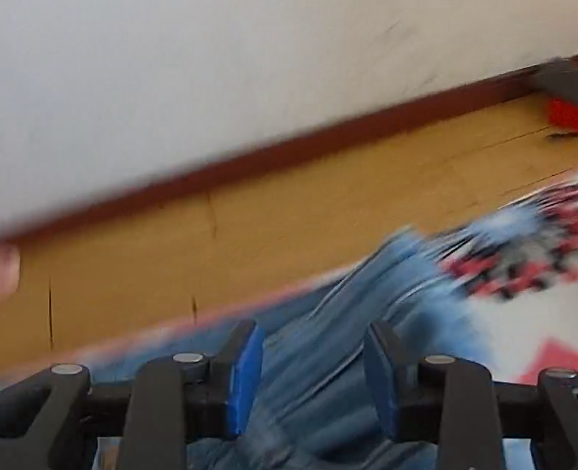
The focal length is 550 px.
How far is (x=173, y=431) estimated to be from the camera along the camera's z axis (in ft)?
0.237

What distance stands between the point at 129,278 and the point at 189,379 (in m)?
0.950

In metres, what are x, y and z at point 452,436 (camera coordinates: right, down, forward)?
(0.023, 0.028, 0.071)

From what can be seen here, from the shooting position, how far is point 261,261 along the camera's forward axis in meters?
0.967

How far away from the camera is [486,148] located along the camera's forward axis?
1096 mm

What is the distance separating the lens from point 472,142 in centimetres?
111.5

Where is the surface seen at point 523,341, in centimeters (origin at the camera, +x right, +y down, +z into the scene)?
(9.1, 4.2, 19.8)

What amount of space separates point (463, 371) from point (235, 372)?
0.040 metres

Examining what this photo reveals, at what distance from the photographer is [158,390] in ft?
0.272

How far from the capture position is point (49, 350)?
90.2 centimetres

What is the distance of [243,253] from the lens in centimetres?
99.0

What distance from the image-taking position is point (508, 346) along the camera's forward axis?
0.198 meters

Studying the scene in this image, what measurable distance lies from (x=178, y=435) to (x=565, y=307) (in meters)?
0.185

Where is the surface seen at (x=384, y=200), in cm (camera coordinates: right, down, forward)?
(18.2, -6.6, 102.9)

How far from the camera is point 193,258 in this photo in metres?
1.004
